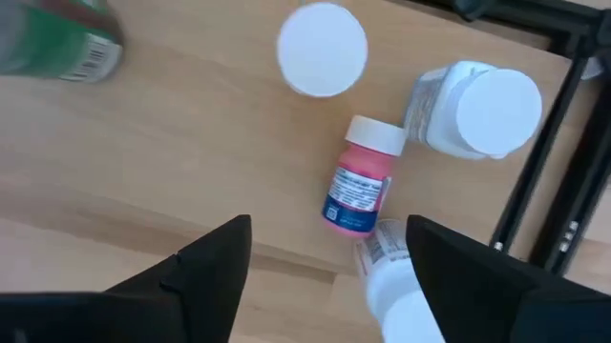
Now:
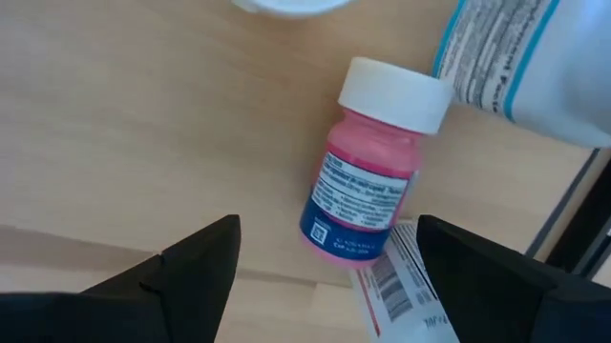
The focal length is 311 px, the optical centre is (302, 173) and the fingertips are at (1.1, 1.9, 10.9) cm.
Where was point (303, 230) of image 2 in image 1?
[322, 213]
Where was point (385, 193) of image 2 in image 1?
[369, 188]
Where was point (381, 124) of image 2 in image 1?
[368, 149]
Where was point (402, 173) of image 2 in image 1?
[379, 177]
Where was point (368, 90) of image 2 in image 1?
[360, 131]
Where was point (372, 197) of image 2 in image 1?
[362, 190]
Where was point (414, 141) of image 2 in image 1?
[387, 159]
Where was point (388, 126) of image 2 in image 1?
[371, 150]
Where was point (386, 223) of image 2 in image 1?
[371, 207]
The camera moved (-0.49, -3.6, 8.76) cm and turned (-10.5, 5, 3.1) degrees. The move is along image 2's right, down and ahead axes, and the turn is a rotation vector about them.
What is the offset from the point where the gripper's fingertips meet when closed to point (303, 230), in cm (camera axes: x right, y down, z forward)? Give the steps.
In image 1: (322, 213)
Lens distortion: small
Without the rotation = (322, 213) rotated by (10.5, -5, -3.1) degrees = (295, 155)
Parallax in y = 155 - 230 = -75 px
Pixels from centre = 155 - 173 = -18 px
Depth = (focal length * move down - pixels from centre * move ahead) / parallax = (311 * (-3.6) - (-18) * 8.76) / (-75) = (-1119.6 - (-157.68)) / (-75) = -961.92 / (-75) = 12.8 cm
Right of the camera = (x - centre x) * depth / focal length = (303 - 302) * 12.8 / 311 = 0.0 cm
Down from the camera = (y - centre y) * depth / focal length = (230 - 173) * 12.8 / 311 = 2.3 cm
From the fingertips = (right, down, depth) - fingertips = (0.0, 2.3, 12.8) - (1.1, 1.9, 10.9) = (-1.1, 0.4, 1.9) cm
Would closing now pinch that exact spot? no
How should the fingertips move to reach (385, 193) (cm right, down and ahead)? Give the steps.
In image 1: (369, 188)
Lens distortion: small
Without the rotation = (369, 188) rotated by (10.5, -5, -3.1) degrees = (341, 128)
Parallax in y = 128 - 193 = -65 px
Pixels from centre = 128 - 173 = -45 px
Depth = (focal length * move down - pixels from centre * move ahead) / parallax = (311 * (-3.6) - (-45) * 8.76) / (-65) = (-1119.6 - (-394.2)) / (-65) = -725.4 / (-65) = 11.2 cm
Right of the camera = (x - centre x) * depth / focal length = (385 - 302) * 11.2 / 311 = 3.0 cm
Down from the camera = (y - centre y) * depth / focal length = (193 - 173) * 11.2 / 311 = 0.7 cm
From the fingertips = (right, down, depth) - fingertips = (3.0, 0.7, 11.2) - (1.1, 1.9, 10.9) = (1.9, -1.2, 0.3) cm
Would closing now pinch that exact spot? maybe
